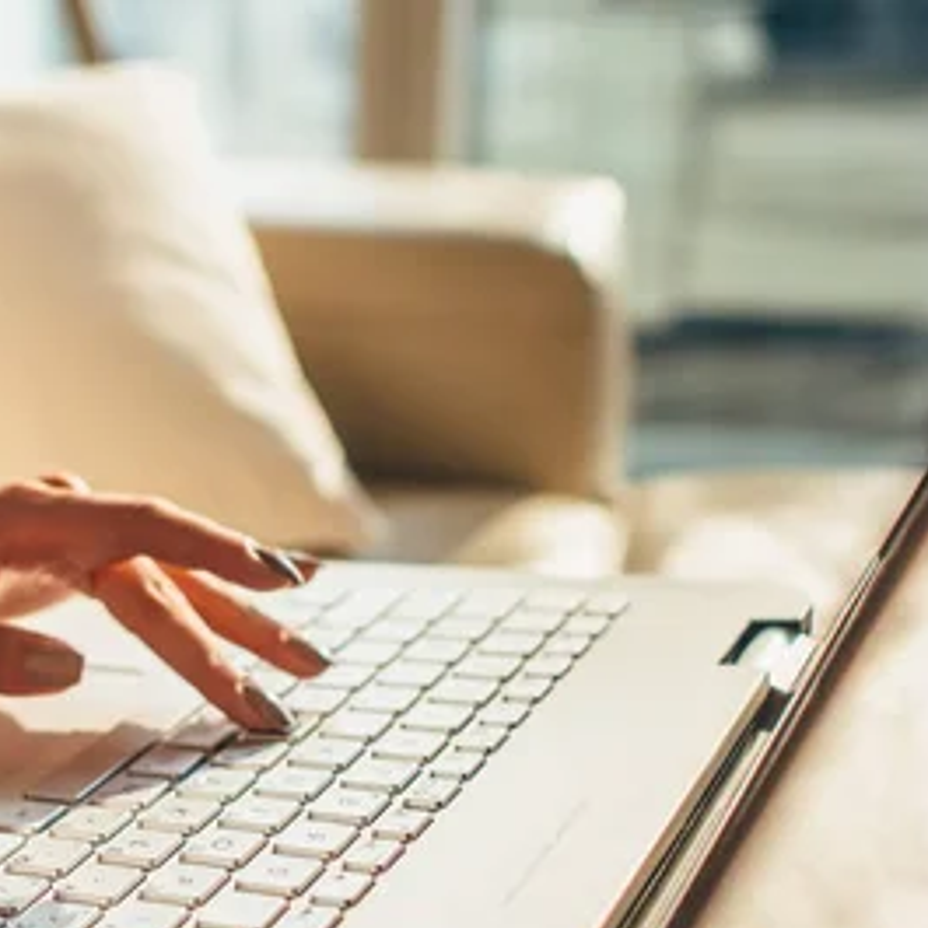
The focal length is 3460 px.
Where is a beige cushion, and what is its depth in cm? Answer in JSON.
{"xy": [54, 299], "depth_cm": 164.0}
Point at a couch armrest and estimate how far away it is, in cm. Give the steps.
Position in the image: (453, 316)
Endpoints: (232, 169), (621, 428)
Apparent size = √((621 - 232)² + (428 - 169)²) = 467 px
True size ≈ 24.1 cm
Distance from the camera = focal length × true size / apparent size = 3460 × 24.1 / 467 = 178.6 cm
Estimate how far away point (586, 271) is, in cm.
175.9
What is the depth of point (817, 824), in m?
1.274
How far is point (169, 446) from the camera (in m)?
1.636
